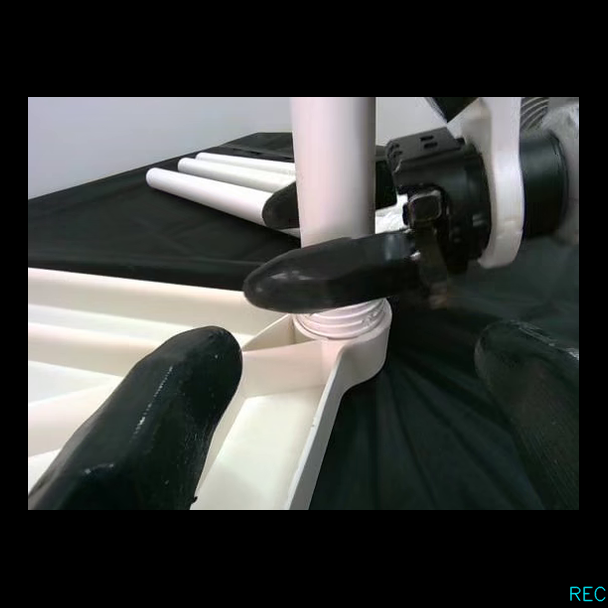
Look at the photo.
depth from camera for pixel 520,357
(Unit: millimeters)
80 mm
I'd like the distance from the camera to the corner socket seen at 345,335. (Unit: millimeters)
197 mm
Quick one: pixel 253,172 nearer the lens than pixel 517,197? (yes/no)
No
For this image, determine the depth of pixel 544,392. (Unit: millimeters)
72 mm
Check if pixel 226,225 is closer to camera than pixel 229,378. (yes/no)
No
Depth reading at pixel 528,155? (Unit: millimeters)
150 mm
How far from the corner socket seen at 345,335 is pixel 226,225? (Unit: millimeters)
239 mm
